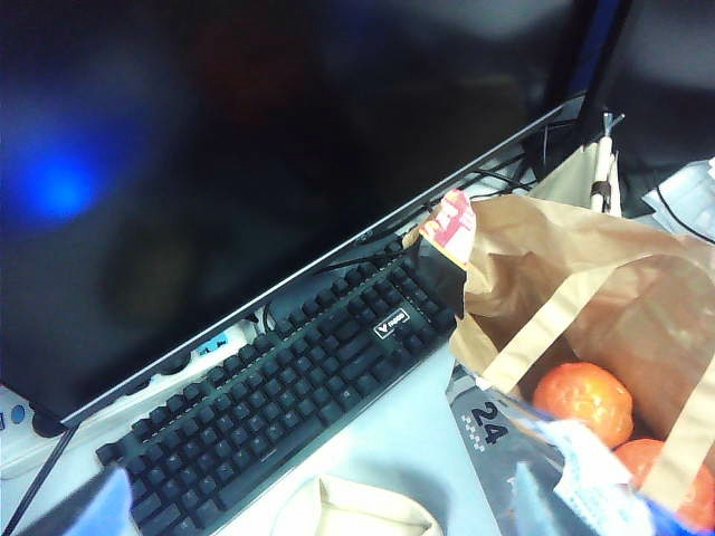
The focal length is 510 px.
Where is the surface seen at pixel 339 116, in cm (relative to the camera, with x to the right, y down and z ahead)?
(-2.1, -11.3, 37.7)

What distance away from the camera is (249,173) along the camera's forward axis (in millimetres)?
357

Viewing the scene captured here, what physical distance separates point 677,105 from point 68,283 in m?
0.637

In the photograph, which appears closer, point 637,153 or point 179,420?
point 179,420

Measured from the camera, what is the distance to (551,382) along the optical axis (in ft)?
1.389

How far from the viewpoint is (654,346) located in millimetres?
382

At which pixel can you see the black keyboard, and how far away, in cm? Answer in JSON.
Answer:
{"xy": [280, 385], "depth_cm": 53.9}

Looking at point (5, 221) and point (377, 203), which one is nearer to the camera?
point (5, 221)

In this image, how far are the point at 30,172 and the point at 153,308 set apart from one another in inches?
6.07

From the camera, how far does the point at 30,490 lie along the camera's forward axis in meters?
0.509

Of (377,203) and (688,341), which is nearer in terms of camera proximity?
(688,341)

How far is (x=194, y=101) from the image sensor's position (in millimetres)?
291

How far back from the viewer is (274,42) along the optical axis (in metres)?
0.299

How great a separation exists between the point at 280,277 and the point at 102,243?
17.9 cm

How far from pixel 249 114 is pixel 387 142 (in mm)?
149

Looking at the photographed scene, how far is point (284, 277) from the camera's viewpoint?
1.565ft

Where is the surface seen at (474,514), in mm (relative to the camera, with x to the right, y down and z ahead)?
(104, 238, 495)

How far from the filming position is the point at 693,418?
274mm
